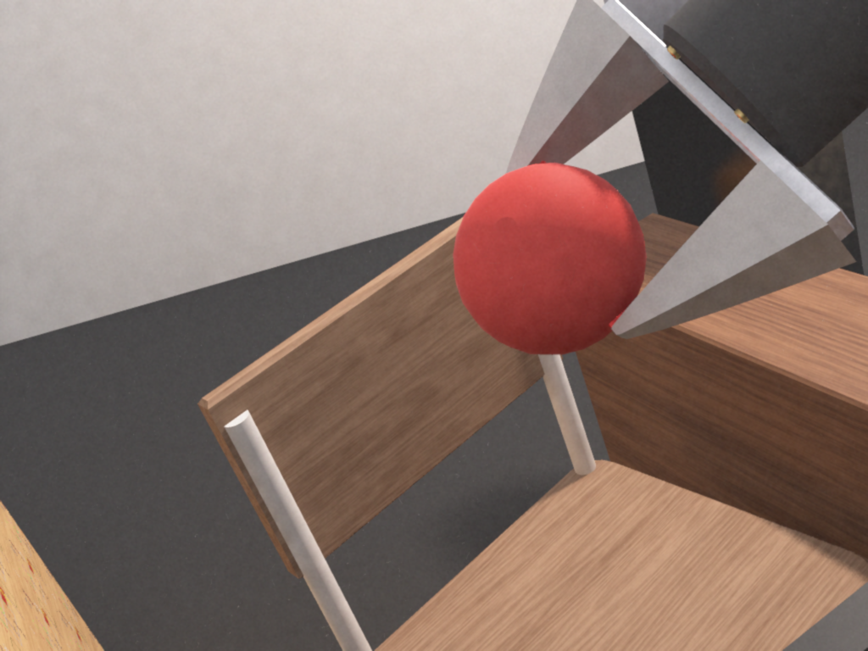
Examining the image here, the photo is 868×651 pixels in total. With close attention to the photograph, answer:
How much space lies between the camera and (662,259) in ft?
4.59

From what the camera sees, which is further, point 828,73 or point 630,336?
point 630,336

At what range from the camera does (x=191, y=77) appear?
10.574 feet

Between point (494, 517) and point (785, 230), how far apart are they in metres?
1.79

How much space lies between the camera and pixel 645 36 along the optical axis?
1.118ft

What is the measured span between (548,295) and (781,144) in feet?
0.27

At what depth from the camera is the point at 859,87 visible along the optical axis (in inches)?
11.79

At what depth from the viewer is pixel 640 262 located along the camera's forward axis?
0.33m

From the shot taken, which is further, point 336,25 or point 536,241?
point 336,25

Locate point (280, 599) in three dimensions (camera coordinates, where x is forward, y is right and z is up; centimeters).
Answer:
(204.2, -30.2, -54.2)

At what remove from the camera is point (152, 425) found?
2850mm

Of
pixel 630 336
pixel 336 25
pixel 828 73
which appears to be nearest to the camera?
pixel 828 73

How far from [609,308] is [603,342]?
1.14m

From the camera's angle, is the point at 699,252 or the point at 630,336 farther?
the point at 630,336

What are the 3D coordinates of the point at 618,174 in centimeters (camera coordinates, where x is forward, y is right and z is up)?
(324.7, 57.9, 47.5)

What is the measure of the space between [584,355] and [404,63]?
1869 millimetres

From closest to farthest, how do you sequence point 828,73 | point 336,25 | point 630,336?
point 828,73 → point 630,336 → point 336,25

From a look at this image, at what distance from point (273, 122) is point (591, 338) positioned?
10.080 feet

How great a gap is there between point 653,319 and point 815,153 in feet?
0.23

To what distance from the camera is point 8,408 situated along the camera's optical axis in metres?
3.27

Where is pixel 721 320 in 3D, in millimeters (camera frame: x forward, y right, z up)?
(1227, 342, 6)

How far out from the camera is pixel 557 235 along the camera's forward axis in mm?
313

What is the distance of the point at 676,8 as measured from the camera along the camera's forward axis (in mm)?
1355
